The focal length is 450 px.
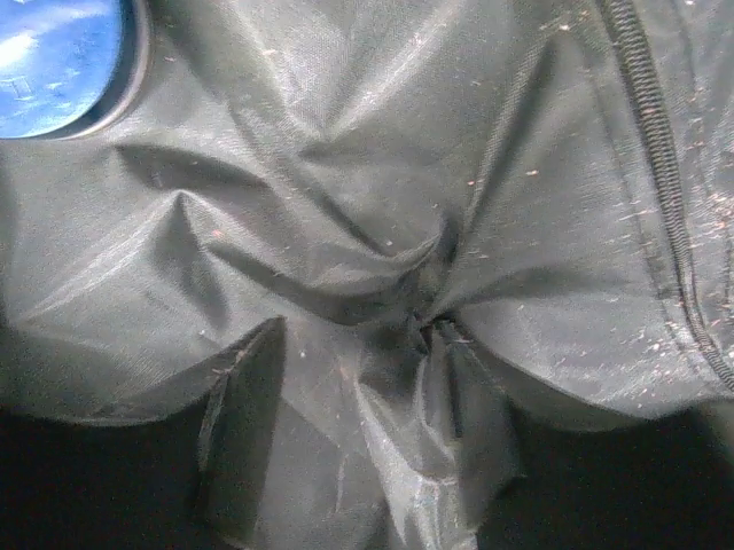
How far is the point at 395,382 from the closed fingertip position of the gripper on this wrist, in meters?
0.03

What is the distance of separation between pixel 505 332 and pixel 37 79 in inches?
5.83

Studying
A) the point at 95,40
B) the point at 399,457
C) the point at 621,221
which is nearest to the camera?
the point at 95,40

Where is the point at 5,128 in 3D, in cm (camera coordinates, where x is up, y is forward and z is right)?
(3.6, 11.1, -9.0)

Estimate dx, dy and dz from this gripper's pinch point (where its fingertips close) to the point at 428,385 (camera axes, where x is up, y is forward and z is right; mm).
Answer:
(-21, 7, 24)

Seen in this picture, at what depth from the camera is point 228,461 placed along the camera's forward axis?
86 mm

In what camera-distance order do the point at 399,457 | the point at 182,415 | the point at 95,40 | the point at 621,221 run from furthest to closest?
the point at 399,457 → the point at 621,221 → the point at 95,40 → the point at 182,415

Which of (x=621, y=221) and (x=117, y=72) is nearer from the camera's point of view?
(x=117, y=72)

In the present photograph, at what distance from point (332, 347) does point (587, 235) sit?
0.298ft

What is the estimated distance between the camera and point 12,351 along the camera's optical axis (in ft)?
0.50

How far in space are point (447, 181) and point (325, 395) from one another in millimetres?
89

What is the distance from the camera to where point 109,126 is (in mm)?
125

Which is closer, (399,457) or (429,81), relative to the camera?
(429,81)

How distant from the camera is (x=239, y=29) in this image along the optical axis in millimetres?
115

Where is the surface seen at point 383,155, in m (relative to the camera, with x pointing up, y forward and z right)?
(0.035, 0.130, 0.004)

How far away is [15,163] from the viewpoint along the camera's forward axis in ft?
0.42

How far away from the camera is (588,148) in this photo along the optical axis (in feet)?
0.43

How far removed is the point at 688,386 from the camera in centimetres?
15.0

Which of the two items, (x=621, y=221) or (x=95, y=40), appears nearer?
(x=95, y=40)

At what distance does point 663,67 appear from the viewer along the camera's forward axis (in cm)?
11.9

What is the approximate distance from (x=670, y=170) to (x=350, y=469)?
0.15 metres

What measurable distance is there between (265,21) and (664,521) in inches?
4.96

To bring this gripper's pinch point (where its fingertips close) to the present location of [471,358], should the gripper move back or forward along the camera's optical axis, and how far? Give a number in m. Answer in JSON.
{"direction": "back", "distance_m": 0.045}

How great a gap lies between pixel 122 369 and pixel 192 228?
6.3 centimetres

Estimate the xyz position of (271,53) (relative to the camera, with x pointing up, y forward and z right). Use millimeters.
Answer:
(58, 117, -26)

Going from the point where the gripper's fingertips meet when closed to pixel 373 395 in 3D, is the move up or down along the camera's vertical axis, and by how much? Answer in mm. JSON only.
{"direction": "down", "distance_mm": 26}

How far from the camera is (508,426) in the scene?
7.3cm
